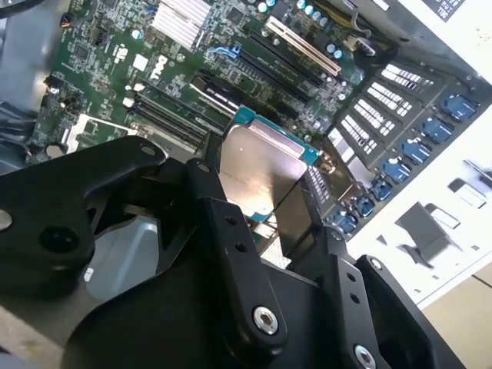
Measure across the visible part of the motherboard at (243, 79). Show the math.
True size ≈ 32.9 cm
Edges: (46, 79), (362, 79)
Size in the image = 362 - 46 = 316 px
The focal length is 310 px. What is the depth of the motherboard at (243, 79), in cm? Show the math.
Depth = focal length · true size / size in the image = 310 · 32.9 / 316 = 32.3 cm
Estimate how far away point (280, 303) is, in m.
0.077
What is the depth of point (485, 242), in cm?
47.7
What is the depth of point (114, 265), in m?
0.337
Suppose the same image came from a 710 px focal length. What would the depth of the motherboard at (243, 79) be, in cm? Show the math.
Depth = focal length · true size / size in the image = 710 · 32.9 / 316 = 73.9 cm
